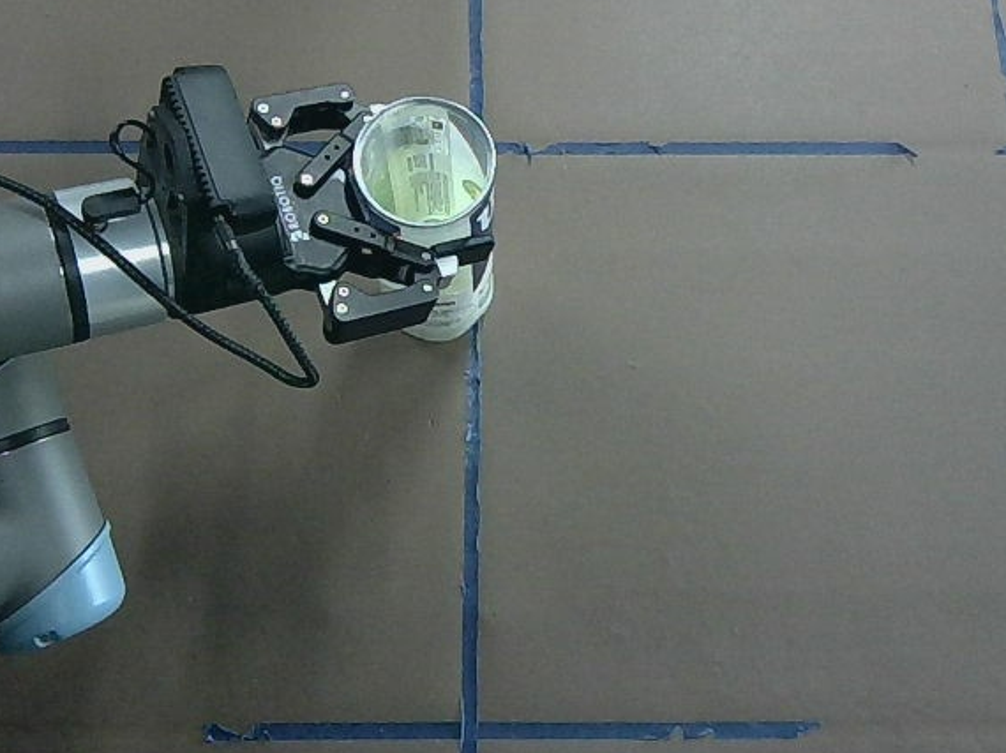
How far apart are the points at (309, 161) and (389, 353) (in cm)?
22.0
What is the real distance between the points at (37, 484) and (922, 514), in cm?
54.2
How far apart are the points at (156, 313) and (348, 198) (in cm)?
11.9
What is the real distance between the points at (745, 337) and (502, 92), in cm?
25.4
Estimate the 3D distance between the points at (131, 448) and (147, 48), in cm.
30.8
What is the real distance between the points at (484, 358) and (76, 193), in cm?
33.0
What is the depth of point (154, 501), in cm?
80.4
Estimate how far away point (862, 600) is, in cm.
78.8
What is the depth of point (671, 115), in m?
0.904
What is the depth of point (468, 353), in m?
0.846
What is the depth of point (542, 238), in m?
0.872
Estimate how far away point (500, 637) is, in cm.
77.4
